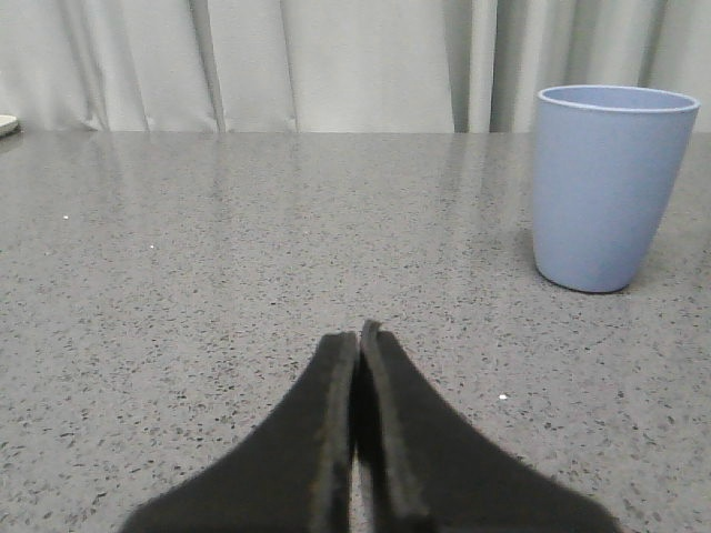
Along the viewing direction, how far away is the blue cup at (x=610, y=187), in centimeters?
I'd say 27.2 centimeters.
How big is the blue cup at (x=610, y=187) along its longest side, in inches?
Around 4.7 inches, longest side.
